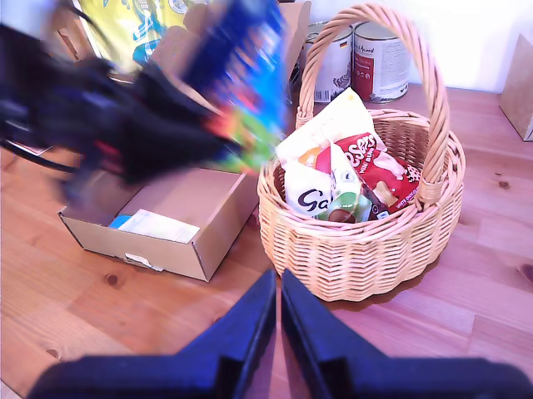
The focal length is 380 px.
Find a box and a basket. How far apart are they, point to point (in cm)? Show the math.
Box: pixel (187, 203), depth ≈ 54.7 cm
Basket: pixel (351, 262), depth ≈ 33.0 cm
Offset across the image ≈ 19.8 cm
Depth offset = 54.7 − 33.0 = 21.7 cm
Distance = √(offset across the image² + depth offset²) = √(19.8² + 21.7²) = 29.4 cm
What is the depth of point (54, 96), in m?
0.241
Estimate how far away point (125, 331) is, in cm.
41.0
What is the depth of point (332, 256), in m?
0.331
